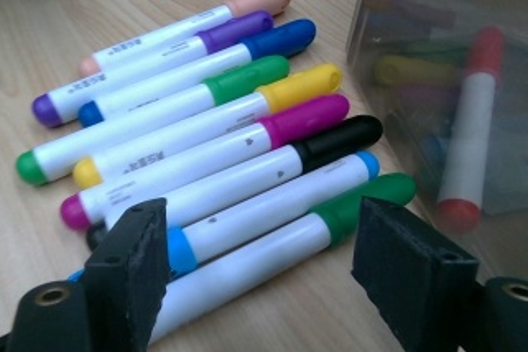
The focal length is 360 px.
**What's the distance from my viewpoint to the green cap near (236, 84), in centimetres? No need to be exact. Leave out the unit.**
17

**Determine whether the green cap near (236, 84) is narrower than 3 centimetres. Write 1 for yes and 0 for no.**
1

